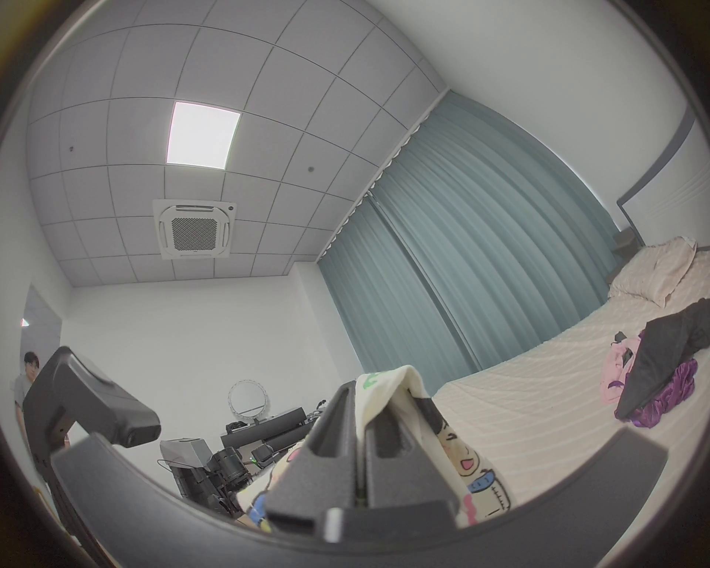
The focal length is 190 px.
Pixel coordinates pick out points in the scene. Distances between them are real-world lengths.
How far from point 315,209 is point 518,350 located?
278.9cm

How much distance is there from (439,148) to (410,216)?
854mm

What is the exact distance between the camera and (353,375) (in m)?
2.527

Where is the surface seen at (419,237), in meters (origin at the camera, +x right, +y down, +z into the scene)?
(0.709, -0.517, 2.010)

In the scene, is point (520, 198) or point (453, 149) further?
point (453, 149)

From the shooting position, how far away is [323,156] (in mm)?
1860

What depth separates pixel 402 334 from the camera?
86.89 inches

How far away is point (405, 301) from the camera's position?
2.170 m

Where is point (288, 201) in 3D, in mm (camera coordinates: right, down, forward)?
(-808, -1018, 2183)

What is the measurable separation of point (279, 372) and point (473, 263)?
268.3 cm

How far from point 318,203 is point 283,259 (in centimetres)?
116.8

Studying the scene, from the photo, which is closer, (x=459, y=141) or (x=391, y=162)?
(x=459, y=141)

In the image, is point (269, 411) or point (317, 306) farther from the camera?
point (317, 306)

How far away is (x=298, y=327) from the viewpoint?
2961 mm

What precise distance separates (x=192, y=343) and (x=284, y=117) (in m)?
2.792

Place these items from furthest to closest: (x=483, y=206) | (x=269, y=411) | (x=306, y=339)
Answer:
1. (x=306, y=339)
2. (x=269, y=411)
3. (x=483, y=206)

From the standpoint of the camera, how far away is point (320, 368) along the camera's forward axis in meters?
2.724

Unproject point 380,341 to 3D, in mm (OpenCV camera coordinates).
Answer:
(345, 757, 2461)

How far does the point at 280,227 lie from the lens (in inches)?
97.73

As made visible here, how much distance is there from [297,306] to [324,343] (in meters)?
0.884

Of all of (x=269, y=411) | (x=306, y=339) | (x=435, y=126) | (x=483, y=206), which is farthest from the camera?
(x=306, y=339)

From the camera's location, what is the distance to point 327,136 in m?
1.658

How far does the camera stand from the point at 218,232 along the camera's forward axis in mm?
2000
